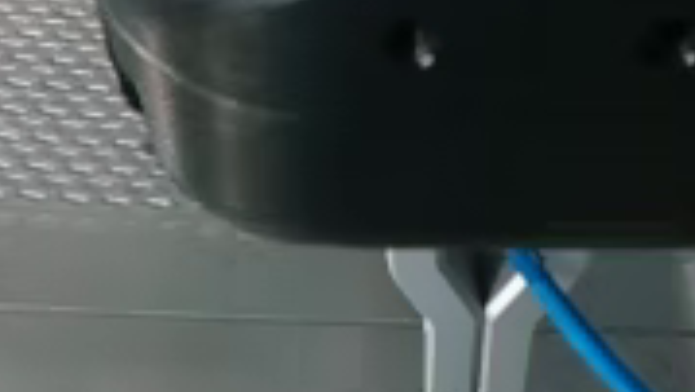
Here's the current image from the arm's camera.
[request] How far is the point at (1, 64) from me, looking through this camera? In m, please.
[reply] 0.661 m.
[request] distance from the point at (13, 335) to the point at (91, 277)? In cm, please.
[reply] 4.7 cm.
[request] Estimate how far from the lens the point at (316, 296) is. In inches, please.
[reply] 22.3 in.
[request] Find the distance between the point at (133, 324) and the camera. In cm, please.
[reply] 54.8 cm.
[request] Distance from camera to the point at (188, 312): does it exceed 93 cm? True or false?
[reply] False.
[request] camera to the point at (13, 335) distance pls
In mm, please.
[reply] 539 mm.
